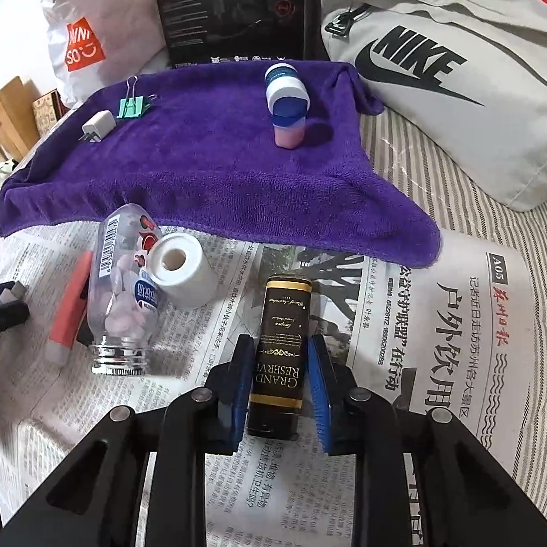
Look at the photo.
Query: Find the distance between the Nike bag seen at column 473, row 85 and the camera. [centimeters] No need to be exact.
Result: 12
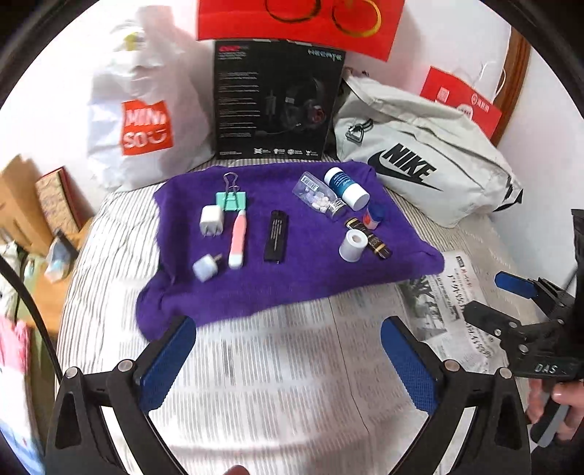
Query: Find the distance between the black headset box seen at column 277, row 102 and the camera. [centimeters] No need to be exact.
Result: 31
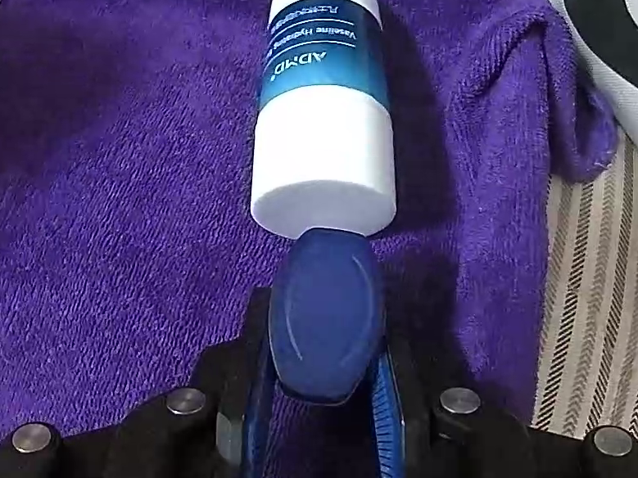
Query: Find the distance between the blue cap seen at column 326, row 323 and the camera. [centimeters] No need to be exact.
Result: 9
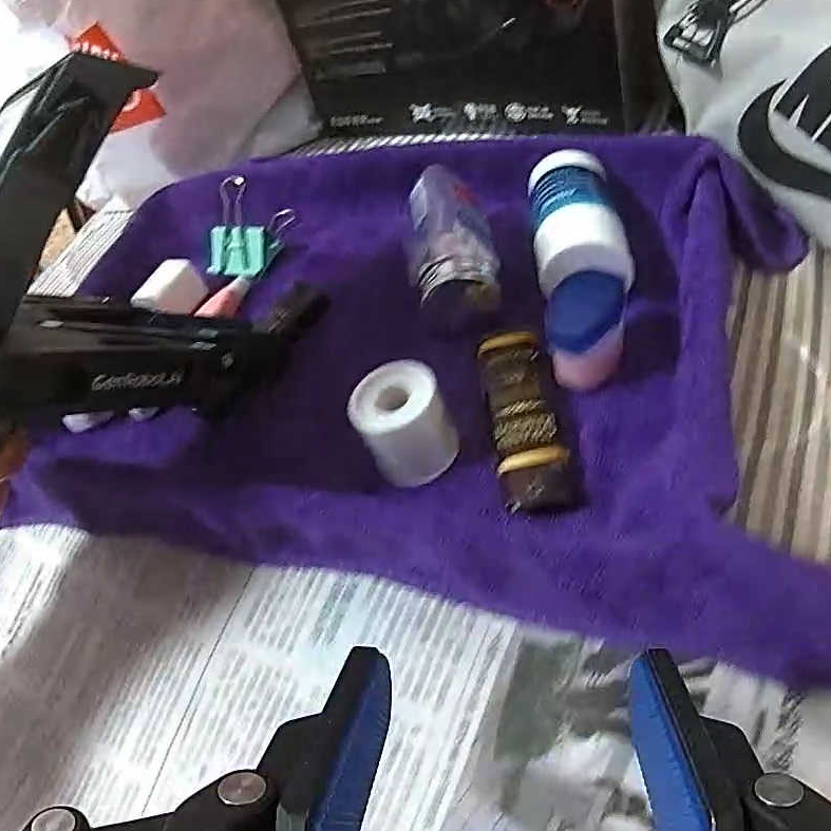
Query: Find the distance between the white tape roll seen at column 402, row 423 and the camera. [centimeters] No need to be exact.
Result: 19
